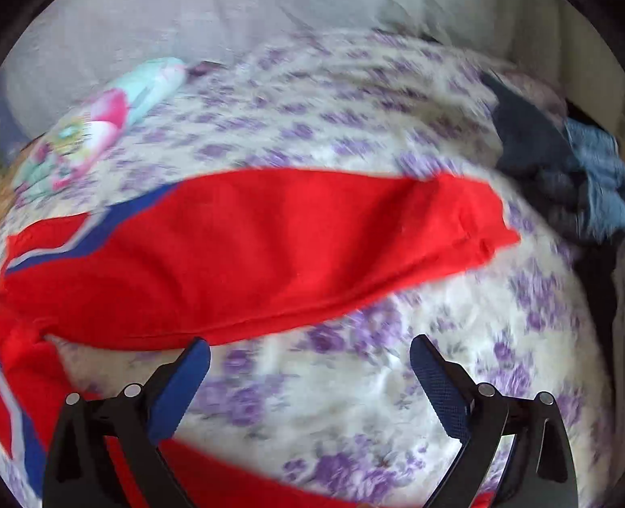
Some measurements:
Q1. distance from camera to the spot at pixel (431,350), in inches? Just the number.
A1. 3.4

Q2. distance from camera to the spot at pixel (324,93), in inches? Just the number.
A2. 14.1

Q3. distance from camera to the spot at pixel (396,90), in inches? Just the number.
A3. 13.6

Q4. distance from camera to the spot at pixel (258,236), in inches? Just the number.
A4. 6.6

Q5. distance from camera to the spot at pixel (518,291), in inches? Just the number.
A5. 5.5

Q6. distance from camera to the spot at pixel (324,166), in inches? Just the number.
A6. 8.8

